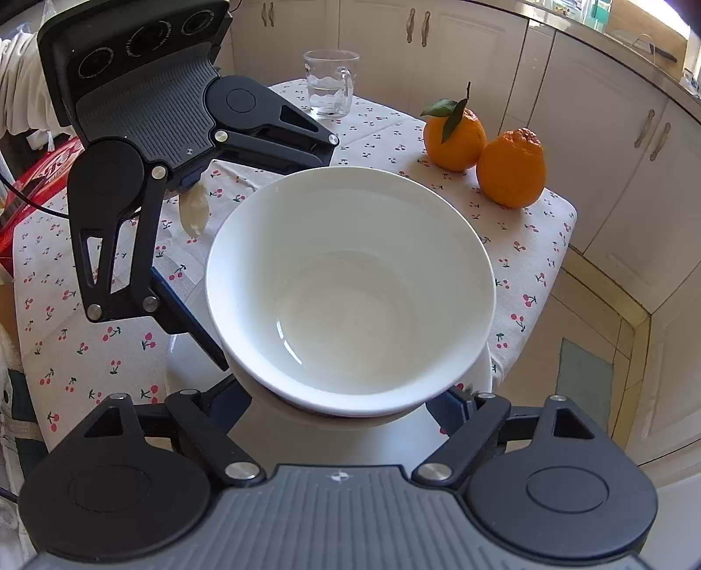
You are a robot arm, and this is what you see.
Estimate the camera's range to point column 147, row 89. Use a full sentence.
Point column 147, row 89 is at a depth of 12.2 centimeters.
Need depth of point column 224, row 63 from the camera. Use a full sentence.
The depth of point column 224, row 63 is 147.2 centimeters.
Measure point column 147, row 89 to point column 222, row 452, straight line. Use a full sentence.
A straight line from point column 147, row 89 to point column 222, row 452 would be 17.2 centimeters long.
